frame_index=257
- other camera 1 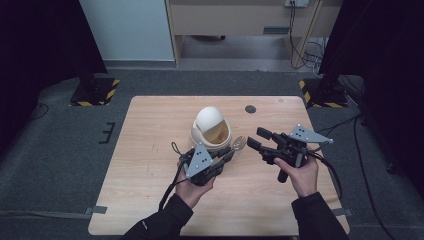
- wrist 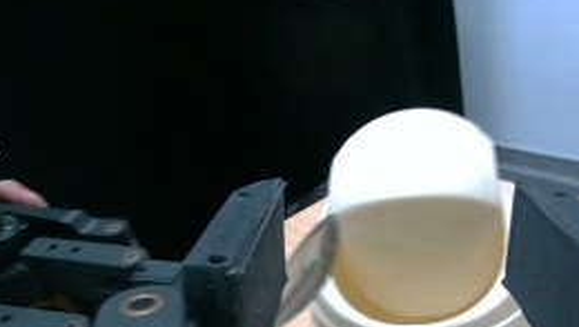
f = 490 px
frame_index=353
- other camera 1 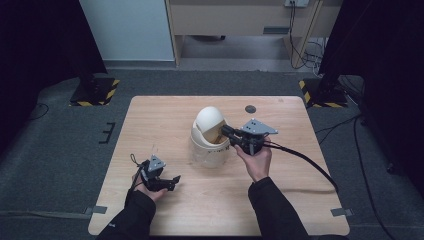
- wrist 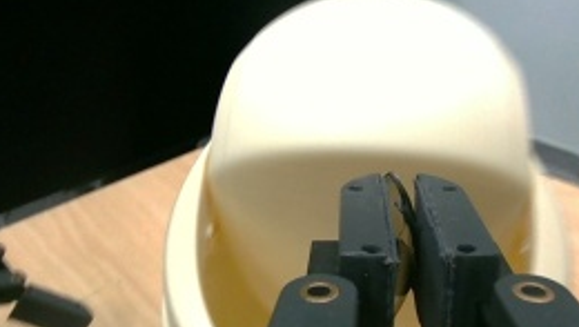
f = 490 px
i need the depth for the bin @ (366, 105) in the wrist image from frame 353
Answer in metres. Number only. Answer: 0.13
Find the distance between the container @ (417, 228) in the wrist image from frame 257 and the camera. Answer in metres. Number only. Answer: 0.24
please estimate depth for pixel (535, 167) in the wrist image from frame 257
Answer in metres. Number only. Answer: 1.70
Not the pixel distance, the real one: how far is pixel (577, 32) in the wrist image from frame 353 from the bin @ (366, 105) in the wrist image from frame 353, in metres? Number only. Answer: 1.45
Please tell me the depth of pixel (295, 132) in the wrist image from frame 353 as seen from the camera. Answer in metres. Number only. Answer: 0.13
